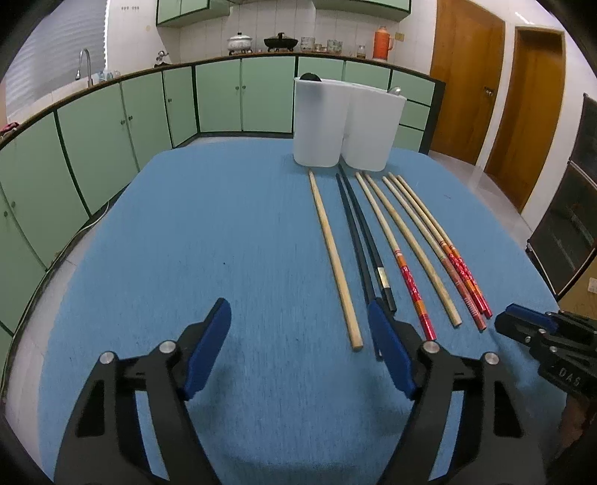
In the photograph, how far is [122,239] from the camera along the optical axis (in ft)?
0.617

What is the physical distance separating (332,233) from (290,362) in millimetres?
122

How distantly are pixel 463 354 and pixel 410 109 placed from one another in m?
1.902

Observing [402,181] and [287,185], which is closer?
[287,185]

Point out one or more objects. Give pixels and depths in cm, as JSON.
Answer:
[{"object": "blue mat", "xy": [224, 231], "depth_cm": 20.3}]

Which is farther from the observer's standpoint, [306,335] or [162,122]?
[162,122]

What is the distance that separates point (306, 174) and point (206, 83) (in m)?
1.977

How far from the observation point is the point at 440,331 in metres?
0.138

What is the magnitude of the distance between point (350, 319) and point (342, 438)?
78mm

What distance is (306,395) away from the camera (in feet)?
0.360

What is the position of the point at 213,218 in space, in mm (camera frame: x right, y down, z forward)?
(-87, -27, 217)

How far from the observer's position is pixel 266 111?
167.6 cm

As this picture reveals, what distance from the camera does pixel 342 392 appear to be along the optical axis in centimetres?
11.1

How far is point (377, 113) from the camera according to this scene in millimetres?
248

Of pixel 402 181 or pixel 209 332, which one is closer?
pixel 209 332

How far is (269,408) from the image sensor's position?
103mm

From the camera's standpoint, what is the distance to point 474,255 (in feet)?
0.650

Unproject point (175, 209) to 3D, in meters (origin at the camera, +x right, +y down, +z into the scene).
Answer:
(-0.138, -0.040, 0.226)
